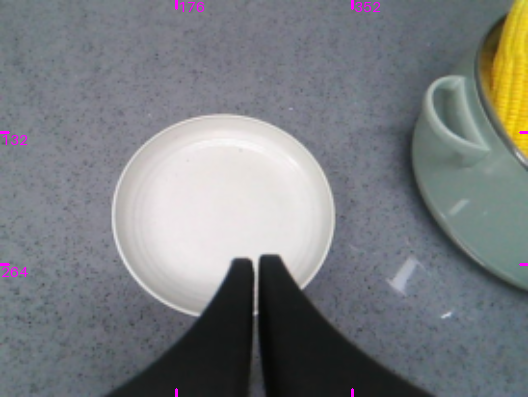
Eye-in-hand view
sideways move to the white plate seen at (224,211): left: 2.4 centimeters
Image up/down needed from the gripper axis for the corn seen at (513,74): up
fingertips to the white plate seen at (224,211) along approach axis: 23.9 centimeters
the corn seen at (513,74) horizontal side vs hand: right
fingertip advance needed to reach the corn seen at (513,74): 22.1 centimeters
